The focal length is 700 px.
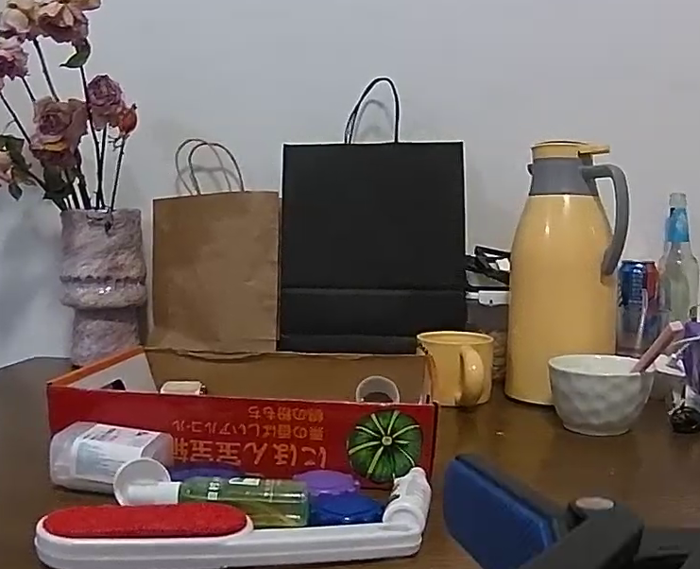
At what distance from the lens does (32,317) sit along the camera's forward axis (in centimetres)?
111.4

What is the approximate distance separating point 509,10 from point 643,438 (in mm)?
667

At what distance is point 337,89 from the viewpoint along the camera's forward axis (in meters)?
1.04

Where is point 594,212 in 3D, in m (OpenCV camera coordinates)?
(0.296, -0.085, 0.807)

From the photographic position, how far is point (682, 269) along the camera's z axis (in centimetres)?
96.6

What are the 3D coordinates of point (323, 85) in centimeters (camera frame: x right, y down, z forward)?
(-3.4, -30.2, 104.6)

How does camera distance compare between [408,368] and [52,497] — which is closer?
[52,497]

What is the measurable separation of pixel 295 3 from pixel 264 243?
1.266 ft

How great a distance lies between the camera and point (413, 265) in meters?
0.94

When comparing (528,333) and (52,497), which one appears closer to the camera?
(52,497)

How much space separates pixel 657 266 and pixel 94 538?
2.991ft

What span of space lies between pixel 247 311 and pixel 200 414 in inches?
17.77

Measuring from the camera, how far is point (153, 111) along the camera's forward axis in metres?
1.07

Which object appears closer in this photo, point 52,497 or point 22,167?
point 52,497

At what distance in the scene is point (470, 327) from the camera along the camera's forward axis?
947mm

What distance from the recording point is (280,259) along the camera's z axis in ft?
3.17

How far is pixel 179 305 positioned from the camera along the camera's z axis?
40.35 inches
